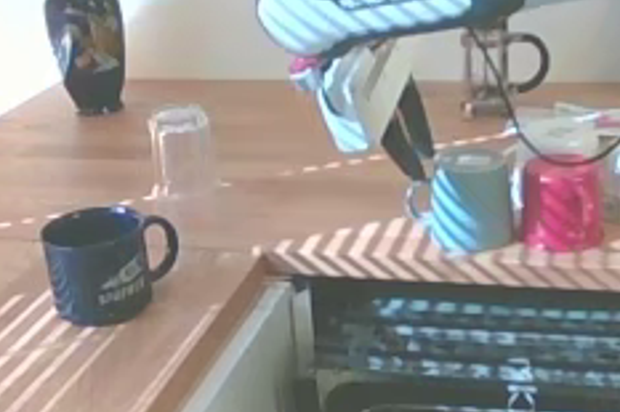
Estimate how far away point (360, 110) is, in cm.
97.3
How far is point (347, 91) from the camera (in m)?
0.96
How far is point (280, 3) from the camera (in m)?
0.83
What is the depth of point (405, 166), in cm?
109.3
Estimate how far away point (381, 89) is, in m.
1.01
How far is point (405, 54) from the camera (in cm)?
106.1
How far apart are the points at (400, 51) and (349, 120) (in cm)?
12.4
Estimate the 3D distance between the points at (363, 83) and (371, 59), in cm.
2.8
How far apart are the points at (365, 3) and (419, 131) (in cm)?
33.5
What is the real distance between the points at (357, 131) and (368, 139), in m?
0.01
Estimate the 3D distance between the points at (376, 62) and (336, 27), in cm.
19.9
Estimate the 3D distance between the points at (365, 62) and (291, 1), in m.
0.18
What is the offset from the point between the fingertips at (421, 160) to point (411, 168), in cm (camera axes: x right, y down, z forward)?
-1.3, 0.9, -1.8
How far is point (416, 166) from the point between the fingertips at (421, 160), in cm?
2.6
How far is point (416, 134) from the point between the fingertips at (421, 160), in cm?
2.9
